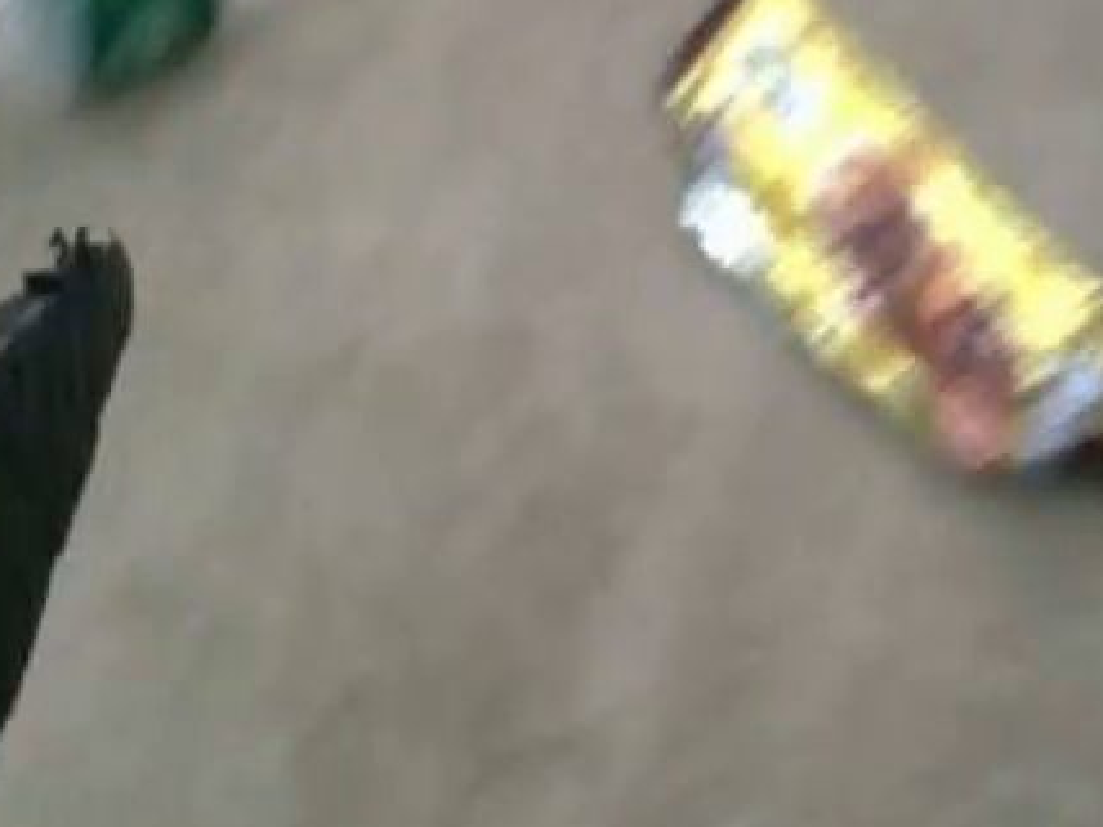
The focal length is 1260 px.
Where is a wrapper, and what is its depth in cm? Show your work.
Location: (905, 248)
Opposite edges: (813, 356), (991, 181)
Span in the image = √((991 - 813)² + (356 - 181)²) = 250 px
Physical span ≈ 8.4 cm
Depth = focal length × physical span / span in the image = 1260 × 8.4 / 250 = 42.3 cm
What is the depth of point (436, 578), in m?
0.39
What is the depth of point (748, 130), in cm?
45.3
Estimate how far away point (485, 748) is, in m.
0.36
